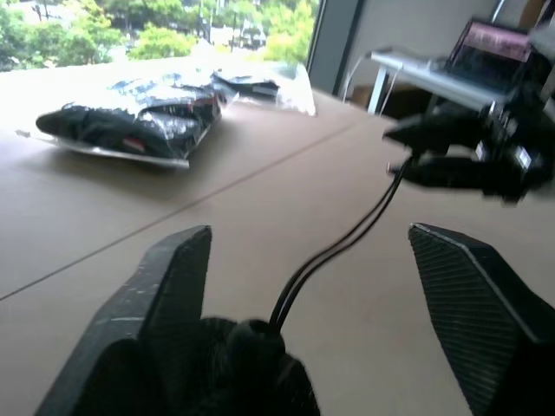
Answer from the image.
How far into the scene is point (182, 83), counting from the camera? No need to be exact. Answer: about 448 mm
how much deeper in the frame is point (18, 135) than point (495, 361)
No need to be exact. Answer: about 264 mm
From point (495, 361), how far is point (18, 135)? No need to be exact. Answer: about 408 mm
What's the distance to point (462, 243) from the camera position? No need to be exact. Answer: about 78 mm
